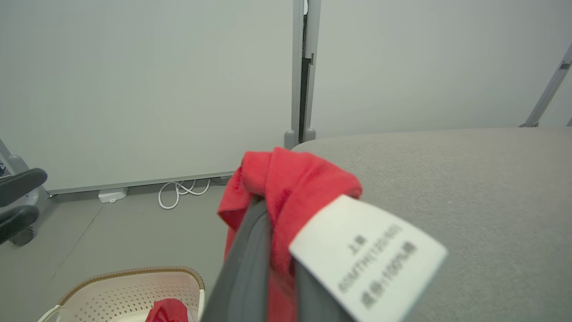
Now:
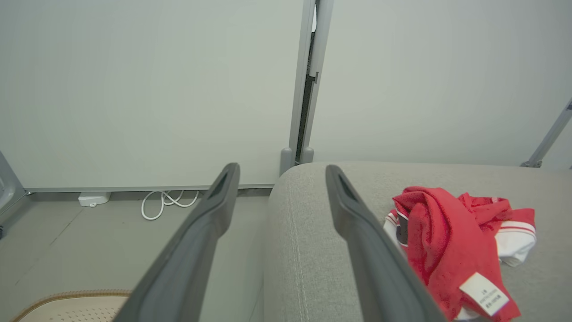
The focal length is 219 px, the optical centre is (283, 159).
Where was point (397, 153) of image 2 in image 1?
[396, 126]
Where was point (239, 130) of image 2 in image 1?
[243, 117]
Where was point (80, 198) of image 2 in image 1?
[100, 196]
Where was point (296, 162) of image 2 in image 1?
[300, 141]
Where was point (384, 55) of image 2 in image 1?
[376, 30]
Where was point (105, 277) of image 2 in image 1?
[134, 262]
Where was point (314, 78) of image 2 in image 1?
[310, 59]
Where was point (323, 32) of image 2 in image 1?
[315, 14]
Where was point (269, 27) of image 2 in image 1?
[262, 13]
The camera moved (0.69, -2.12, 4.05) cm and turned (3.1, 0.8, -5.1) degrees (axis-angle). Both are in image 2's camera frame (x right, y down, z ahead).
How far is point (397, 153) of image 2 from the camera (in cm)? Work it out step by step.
Same point in image 1: (396, 126)
Lens distortion: small
With the camera's turn undone = (396, 126) rotated by (-3.1, -0.8, 5.1) degrees = (393, 148)
Parallax in y = 148 − 153 = -5 px, too small to triangulate
Estimated depth ≈ 84.2 cm
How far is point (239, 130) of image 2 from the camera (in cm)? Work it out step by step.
Same point in image 1: (243, 117)
Lens distortion: small
With the camera's turn undone = (243, 117) rotated by (-3.1, -0.8, 5.1) degrees = (244, 126)
Parallax in x = 244 − 239 = 5 px, too small to triangulate
Estimated depth ≈ 71.5 cm
